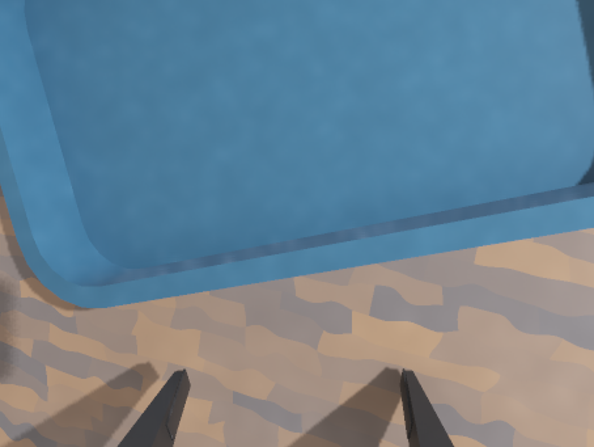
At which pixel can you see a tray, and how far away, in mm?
(352, 67), 114 mm

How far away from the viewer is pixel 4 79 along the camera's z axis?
0.468 ft

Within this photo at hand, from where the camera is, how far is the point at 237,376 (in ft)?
0.502

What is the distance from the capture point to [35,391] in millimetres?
190

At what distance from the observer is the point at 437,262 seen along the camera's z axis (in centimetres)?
12.0

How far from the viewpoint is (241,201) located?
135 mm

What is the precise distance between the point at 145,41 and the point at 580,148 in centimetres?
13.2

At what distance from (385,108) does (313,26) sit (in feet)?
0.103

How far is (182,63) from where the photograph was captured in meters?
0.133

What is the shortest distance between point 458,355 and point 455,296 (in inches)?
0.72

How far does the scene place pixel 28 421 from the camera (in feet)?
0.640

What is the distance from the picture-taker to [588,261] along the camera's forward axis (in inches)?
4.13

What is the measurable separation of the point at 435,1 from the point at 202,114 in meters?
0.077

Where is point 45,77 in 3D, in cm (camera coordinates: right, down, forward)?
(-8.7, -5.1, 15.3)

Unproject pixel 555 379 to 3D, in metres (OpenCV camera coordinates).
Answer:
(0.073, 0.044, 0.114)
